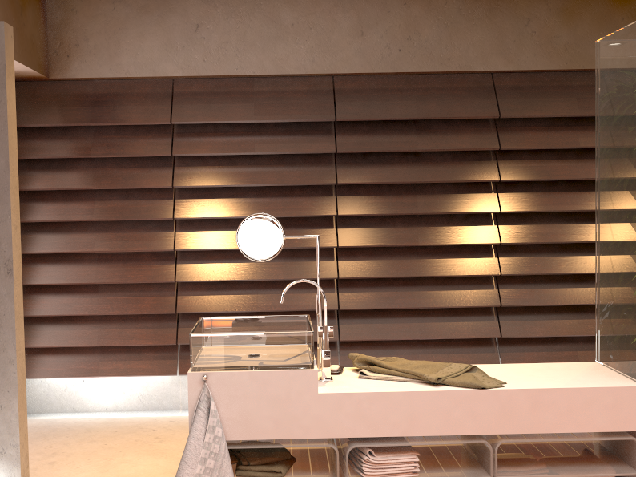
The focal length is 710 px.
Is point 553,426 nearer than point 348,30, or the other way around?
point 553,426

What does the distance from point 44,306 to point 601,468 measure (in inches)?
125

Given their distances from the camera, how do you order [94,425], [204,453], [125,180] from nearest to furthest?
[204,453] → [94,425] → [125,180]

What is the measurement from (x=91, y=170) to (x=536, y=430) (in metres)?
2.97

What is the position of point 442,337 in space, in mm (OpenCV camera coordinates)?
(752, 601, 4344)

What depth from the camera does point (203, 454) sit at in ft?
7.40

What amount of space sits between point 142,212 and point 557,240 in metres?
2.50

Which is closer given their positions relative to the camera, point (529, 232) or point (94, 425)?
point (94, 425)

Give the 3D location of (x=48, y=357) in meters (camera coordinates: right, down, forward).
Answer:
(-1.65, 0.72, 4.28)

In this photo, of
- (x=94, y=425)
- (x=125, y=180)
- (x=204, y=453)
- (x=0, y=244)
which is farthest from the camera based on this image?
(x=125, y=180)

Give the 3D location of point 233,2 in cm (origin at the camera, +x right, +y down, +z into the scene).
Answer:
(-51, -142, 424)

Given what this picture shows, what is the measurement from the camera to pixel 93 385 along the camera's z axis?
4418 millimetres

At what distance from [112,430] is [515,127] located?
116 inches

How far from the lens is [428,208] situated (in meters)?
4.31

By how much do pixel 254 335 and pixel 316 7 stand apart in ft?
8.53

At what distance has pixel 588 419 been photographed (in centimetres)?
239

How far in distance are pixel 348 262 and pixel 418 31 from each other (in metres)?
1.46

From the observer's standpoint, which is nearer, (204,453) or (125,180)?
(204,453)

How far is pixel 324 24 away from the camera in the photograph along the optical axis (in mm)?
4279

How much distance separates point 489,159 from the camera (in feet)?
14.3

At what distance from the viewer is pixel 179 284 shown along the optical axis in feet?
14.2

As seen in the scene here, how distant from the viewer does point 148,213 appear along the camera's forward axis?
13.8 feet

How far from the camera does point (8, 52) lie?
9.53 feet
